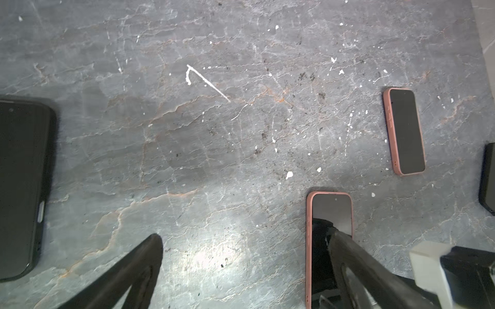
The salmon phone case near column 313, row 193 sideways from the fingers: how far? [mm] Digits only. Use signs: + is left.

-96

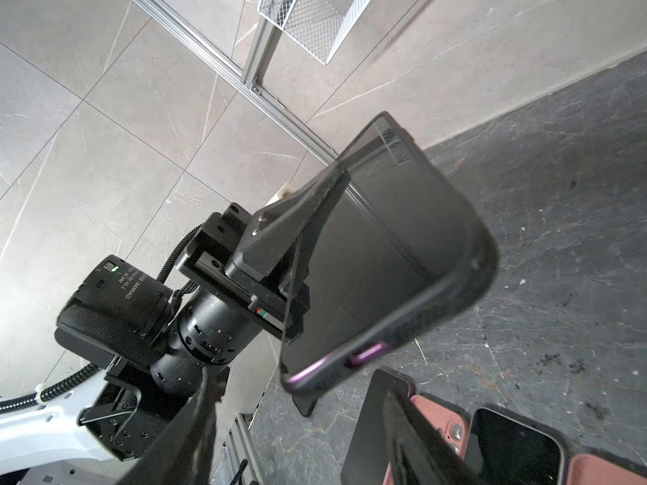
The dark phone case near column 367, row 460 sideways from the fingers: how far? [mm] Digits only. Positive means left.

-88

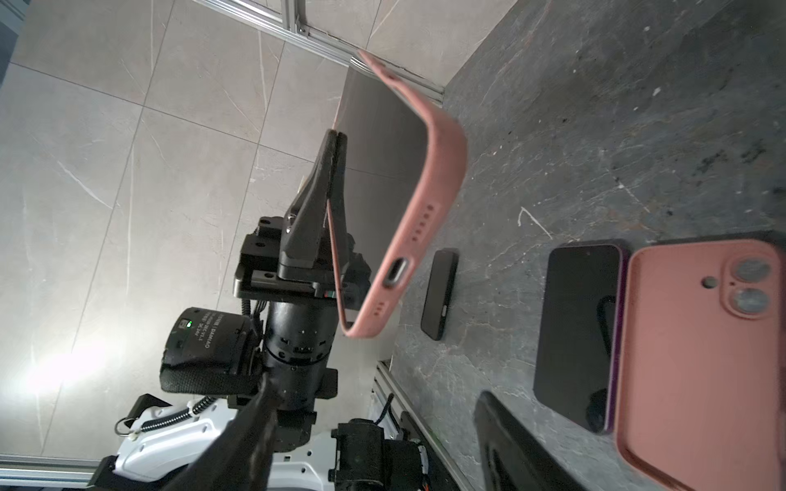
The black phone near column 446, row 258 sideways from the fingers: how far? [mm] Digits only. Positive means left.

-132

